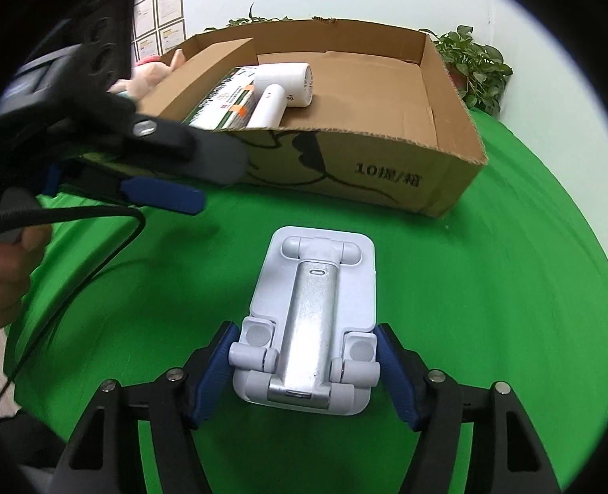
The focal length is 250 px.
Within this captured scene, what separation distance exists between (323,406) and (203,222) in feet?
0.482

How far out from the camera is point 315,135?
12.8 centimetres

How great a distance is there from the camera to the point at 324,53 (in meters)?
0.328

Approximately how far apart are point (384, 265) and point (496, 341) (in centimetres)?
9.3

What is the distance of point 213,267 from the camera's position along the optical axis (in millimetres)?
147

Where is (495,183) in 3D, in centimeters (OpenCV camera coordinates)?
(22.8, -8.1, 22.0)

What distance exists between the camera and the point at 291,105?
22.3 cm

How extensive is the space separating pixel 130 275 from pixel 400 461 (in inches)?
7.92

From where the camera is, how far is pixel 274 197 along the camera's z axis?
0.184 m

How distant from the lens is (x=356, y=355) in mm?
96

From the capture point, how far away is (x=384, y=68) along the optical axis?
0.970ft

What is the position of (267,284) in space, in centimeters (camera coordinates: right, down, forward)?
(-1.8, 1.9, 11.8)

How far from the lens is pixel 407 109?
0.243 meters

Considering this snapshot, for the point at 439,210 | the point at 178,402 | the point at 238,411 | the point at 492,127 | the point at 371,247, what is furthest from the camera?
the point at 492,127

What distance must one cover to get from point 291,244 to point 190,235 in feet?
0.276

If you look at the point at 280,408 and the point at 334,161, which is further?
the point at 334,161

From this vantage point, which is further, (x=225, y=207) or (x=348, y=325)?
(x=225, y=207)

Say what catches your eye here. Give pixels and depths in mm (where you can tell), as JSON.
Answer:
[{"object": "green cloth", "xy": [482, 304], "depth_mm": 128}, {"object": "cardboard box", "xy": [383, 177], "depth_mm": 145}, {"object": "black cable", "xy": [96, 272]}, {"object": "pink plush toy", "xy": [152, 74]}]
